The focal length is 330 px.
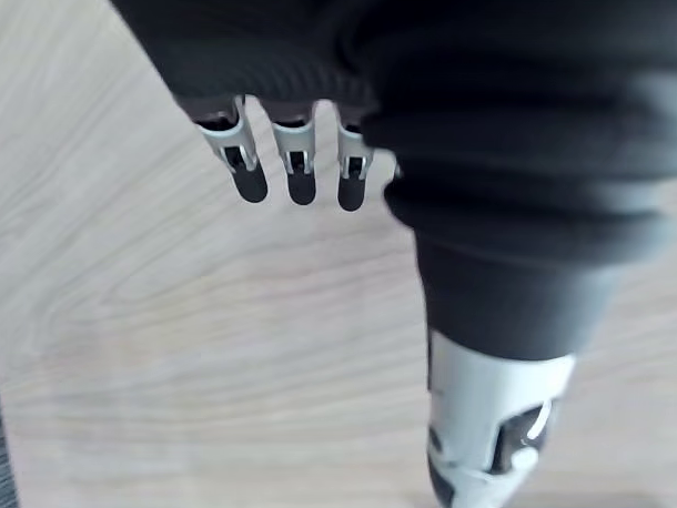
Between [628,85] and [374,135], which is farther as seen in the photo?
[374,135]

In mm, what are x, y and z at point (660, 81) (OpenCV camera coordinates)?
(37, -20, 37)

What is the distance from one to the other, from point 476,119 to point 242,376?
0.32 m

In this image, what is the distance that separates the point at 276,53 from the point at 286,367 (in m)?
0.27

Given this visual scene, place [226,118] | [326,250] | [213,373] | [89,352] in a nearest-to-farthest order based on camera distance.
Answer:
[226,118], [326,250], [213,373], [89,352]

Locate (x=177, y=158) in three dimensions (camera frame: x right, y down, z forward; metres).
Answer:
(-0.139, -0.083, 0.299)

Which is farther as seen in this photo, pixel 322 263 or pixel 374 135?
pixel 322 263

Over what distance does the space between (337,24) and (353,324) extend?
0.751ft

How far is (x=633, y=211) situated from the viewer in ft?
0.14

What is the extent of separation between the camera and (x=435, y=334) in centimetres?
6.7

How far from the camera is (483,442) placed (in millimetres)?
63

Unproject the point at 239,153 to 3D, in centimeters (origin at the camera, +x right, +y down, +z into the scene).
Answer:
(-4.0, -4.0, 13.7)

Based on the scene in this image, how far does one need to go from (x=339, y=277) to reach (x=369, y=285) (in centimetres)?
2.5

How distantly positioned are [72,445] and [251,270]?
14.84 inches

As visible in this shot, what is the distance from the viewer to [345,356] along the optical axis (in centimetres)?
26.5

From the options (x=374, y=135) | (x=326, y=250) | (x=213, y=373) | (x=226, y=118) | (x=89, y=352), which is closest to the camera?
(x=374, y=135)

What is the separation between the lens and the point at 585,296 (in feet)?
0.17

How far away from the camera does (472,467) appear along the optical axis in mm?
66

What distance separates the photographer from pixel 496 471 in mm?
64

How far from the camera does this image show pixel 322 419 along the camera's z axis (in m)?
0.28

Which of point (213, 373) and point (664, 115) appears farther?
point (213, 373)

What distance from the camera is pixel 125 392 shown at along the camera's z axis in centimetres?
38.0

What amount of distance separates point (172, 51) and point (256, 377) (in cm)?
28.7
